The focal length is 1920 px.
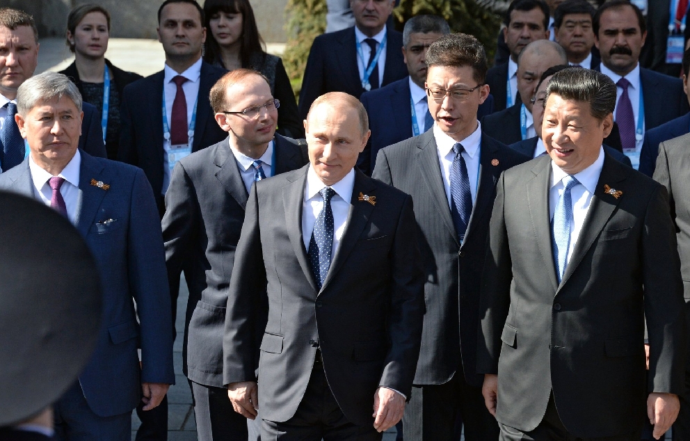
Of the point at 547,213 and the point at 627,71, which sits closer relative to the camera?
the point at 547,213

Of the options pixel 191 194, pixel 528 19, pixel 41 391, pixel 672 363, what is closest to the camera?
pixel 41 391

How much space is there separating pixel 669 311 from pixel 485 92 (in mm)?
2347

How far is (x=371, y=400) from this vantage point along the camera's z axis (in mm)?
8102

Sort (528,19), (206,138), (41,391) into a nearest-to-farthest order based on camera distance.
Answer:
(41,391) → (206,138) → (528,19)

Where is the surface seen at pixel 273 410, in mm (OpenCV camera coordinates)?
(-300, 801, 8094)

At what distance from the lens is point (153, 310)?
345 inches

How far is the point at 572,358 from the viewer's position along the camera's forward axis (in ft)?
26.5

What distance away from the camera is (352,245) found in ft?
26.2

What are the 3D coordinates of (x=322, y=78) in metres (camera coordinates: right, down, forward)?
(-0.18, -1.11, 15.01)

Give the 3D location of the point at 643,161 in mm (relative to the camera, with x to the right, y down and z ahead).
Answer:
(1767, -348, 11391)

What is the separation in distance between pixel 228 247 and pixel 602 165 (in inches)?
80.4

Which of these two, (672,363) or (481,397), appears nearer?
(672,363)

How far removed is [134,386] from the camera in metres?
8.73

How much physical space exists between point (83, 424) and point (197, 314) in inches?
49.8

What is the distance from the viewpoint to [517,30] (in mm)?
15633

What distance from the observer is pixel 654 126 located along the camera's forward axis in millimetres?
13375

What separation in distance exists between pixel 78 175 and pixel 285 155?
59.7 inches

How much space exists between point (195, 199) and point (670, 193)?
2.45m

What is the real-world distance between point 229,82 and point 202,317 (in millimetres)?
1248

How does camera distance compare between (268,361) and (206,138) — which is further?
(206,138)

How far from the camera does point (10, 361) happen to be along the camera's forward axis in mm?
3766

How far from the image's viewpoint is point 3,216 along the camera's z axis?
3719 mm
